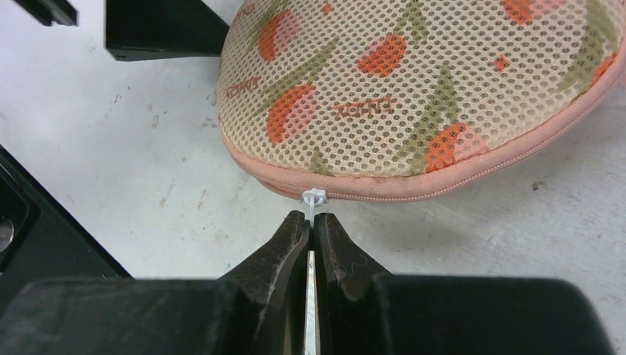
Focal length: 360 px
What's the camera depth reading for the point at (610, 244)?
A: 7.6 cm
B: 15.4 cm
Answer: B
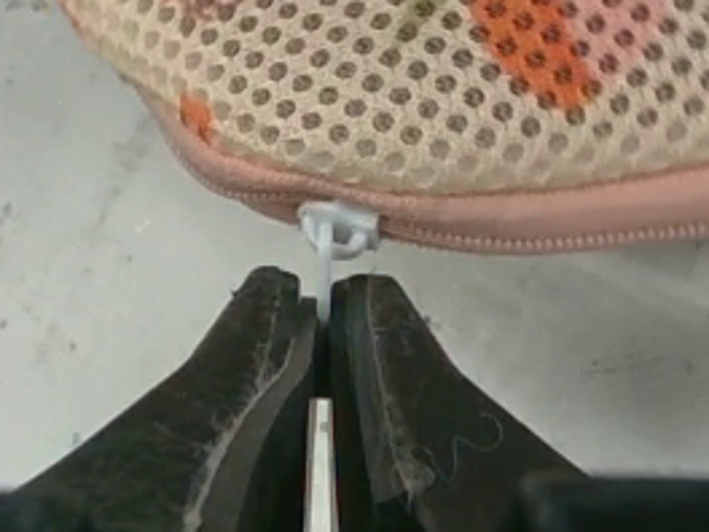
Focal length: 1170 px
What's the camera depth reading for the point at (157, 189)?
A: 24.3 cm
B: 50.7 cm
Answer: A
